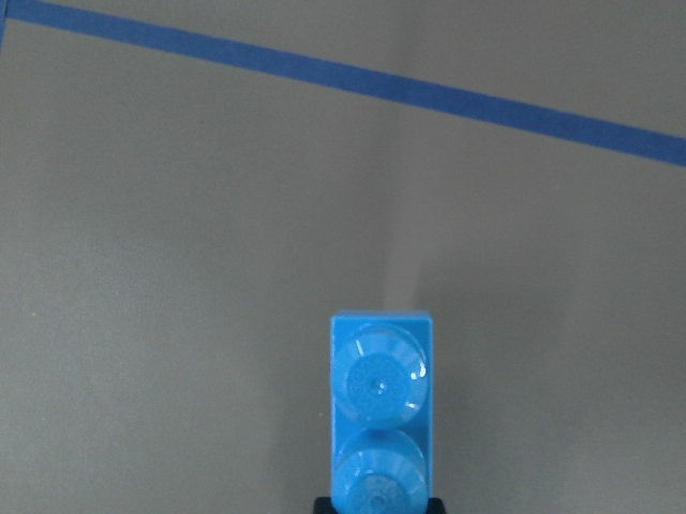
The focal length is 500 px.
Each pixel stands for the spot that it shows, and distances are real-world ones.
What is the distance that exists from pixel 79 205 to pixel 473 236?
0.587 feet

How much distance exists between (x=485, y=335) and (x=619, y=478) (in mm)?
82

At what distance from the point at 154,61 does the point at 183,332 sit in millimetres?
123

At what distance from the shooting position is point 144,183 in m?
0.227

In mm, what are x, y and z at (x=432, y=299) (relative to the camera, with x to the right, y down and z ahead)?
(38, 17, 215)

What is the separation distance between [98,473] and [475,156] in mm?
221

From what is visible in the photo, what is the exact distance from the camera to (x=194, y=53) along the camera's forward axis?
0.224m

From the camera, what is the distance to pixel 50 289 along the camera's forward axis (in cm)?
23.2

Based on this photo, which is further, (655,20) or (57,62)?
(57,62)

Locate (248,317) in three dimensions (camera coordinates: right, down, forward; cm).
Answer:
(-4.3, 2.6, 22.2)

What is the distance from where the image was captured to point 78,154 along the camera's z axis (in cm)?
23.1

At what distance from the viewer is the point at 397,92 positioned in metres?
0.214

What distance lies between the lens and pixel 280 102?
8.68 inches

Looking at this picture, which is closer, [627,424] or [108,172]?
[627,424]

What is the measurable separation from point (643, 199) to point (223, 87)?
7.30 inches

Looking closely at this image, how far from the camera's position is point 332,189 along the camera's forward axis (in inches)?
8.63

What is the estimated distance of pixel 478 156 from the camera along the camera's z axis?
212mm

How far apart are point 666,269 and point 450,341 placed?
0.092 metres

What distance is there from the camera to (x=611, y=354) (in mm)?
207

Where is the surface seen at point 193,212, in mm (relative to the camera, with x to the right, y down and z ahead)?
(-68, -21, 225)
